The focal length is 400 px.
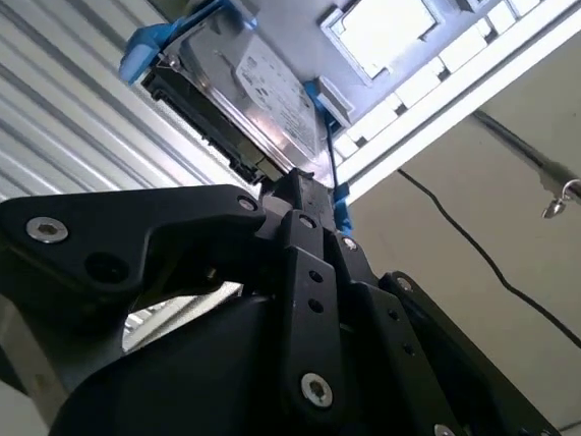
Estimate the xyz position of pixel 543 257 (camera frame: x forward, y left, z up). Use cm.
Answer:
(144.2, -91.1, -14.1)

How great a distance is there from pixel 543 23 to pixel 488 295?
146.1 centimetres

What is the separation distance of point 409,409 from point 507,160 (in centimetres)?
133.5

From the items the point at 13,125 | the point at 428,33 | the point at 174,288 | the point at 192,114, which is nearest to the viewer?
the point at 174,288

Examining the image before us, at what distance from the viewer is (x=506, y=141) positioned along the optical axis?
58.7 centimetres

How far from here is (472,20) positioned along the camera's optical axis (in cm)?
27.3

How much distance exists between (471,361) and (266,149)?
4.31 inches

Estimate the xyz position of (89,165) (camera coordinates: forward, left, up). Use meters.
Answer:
(0.342, 0.173, 0.045)

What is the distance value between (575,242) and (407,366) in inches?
64.80

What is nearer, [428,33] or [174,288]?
[174,288]

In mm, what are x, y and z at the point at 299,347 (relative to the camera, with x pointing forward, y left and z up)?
(72, -2, -23)

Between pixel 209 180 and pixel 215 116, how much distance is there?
19.8 centimetres

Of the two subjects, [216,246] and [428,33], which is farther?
[428,33]

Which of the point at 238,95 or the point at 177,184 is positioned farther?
the point at 177,184

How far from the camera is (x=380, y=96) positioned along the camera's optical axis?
30.4cm

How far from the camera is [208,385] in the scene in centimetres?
6.6

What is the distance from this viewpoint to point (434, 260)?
4.733ft

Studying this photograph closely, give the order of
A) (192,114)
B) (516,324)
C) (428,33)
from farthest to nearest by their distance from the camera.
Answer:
(516,324) → (428,33) → (192,114)

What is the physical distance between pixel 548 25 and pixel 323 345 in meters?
0.318

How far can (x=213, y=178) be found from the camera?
0.351m

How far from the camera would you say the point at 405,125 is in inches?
12.81

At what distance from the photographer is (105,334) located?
0.236 ft

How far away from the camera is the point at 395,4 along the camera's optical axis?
0.850 feet
